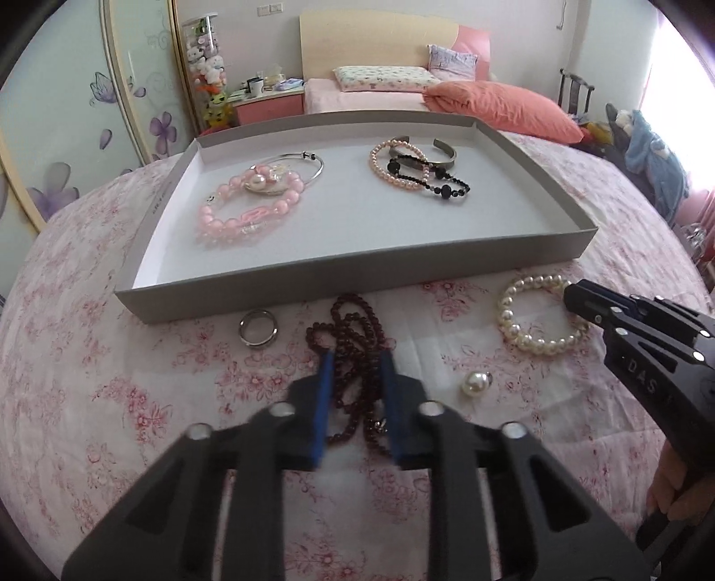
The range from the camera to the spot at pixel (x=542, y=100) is 33.5 inches.
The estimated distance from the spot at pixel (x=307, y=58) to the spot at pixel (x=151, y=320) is 81.5 inches.
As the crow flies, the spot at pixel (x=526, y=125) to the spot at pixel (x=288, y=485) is 52.3 inches.
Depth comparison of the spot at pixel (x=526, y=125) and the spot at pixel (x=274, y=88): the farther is the spot at pixel (x=274, y=88).
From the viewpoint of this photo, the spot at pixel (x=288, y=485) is 3.7 inches away.
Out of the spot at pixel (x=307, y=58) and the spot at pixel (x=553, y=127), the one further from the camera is the spot at pixel (x=307, y=58).
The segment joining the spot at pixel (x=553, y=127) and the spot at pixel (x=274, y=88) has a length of 65.2 inches.
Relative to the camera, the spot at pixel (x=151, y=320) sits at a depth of 5.2 inches.
